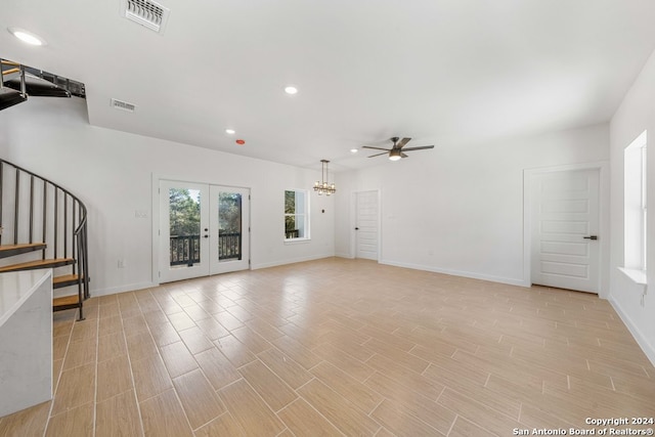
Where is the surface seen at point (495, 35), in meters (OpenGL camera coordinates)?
(1.37, 1.49, -1.95)

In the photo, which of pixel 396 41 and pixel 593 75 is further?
pixel 593 75

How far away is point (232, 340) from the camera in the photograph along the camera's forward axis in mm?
2553

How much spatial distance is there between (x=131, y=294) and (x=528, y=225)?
7.23 metres

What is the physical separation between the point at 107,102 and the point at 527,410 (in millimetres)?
5330

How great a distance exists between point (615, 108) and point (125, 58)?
597 cm

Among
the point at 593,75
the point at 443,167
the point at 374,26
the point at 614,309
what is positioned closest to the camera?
the point at 374,26

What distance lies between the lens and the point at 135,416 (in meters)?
1.59

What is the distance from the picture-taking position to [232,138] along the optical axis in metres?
4.57

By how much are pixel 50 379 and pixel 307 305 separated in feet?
8.20

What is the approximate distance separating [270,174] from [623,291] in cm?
659

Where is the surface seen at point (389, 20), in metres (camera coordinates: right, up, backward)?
(0.47, 1.50, -1.81)

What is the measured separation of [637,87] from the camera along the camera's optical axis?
256 cm

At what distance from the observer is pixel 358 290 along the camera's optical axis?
14.2 feet

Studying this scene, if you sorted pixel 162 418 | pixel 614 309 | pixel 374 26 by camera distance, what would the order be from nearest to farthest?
pixel 162 418 → pixel 374 26 → pixel 614 309

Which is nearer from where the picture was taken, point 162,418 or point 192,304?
point 162,418

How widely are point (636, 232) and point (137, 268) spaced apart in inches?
292

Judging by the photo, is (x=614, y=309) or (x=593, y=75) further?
(x=614, y=309)

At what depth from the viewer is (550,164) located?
429cm

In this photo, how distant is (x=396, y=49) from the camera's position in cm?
212

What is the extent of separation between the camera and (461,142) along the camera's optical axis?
15.8 ft

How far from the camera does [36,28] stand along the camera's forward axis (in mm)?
1872

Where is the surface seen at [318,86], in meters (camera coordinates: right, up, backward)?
(-0.10, 1.50, -2.72)
